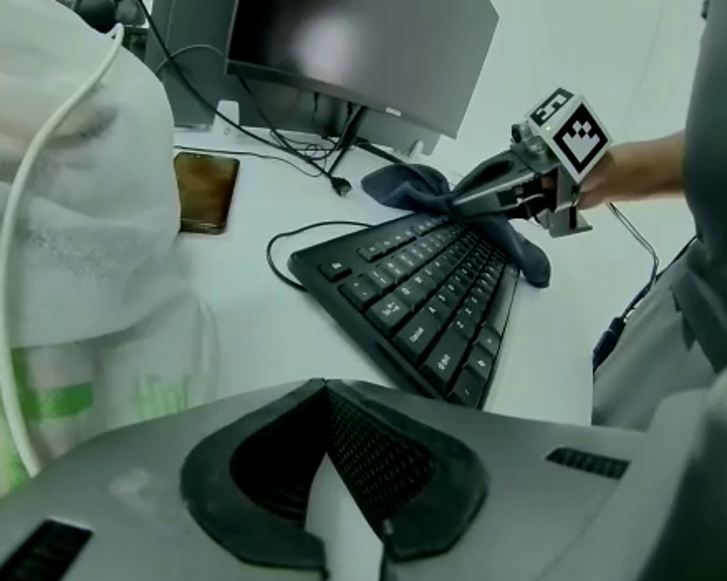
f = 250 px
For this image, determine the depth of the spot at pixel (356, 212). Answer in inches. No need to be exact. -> 11 inches
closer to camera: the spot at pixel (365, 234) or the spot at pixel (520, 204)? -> The spot at pixel (365, 234)
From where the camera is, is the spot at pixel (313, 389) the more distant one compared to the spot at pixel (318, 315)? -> No
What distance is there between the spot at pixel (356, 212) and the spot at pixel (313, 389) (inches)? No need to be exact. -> 8 inches
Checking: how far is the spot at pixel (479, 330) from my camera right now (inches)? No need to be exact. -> 6 inches
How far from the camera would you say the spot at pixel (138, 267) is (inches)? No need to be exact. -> 2 inches
